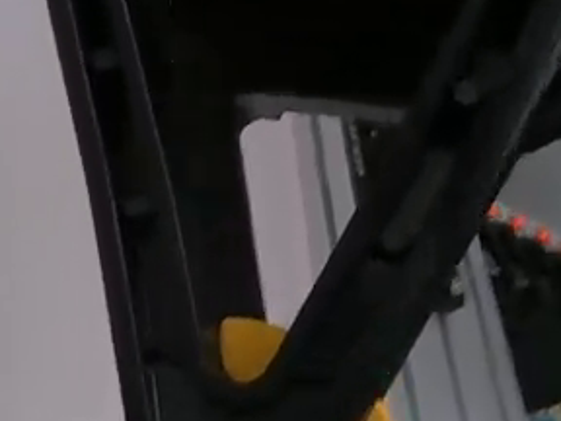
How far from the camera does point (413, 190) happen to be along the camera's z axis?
7.1 centimetres

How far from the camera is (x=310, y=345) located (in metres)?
0.071

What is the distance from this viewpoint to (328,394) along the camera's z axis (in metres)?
0.071

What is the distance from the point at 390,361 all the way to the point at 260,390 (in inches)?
0.49

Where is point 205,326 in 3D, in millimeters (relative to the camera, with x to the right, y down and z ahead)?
(-7, 12, 76)

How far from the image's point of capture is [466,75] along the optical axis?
69 millimetres

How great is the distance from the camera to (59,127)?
378 mm

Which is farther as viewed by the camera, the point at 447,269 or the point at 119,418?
the point at 119,418

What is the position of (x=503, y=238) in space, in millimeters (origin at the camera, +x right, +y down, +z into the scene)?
(188, 24, 642)

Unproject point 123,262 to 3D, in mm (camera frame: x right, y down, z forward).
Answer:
(-15, 5, 75)

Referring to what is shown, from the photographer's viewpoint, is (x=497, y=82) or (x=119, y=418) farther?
(x=119, y=418)

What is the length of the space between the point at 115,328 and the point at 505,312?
55.3 centimetres

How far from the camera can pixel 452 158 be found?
2.77 inches

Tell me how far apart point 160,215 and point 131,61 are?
0.050 ft

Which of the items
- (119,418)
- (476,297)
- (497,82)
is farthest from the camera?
(476,297)

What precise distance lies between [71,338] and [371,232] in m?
0.282

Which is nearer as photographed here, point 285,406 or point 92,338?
point 285,406

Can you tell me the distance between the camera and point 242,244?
11.5 centimetres

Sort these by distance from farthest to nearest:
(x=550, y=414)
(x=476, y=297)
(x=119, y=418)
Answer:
1. (x=550, y=414)
2. (x=476, y=297)
3. (x=119, y=418)

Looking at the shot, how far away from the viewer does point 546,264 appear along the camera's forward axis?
2.207ft

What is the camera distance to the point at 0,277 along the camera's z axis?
0.320m

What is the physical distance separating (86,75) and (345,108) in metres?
0.056

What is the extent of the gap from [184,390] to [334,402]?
0.015 meters
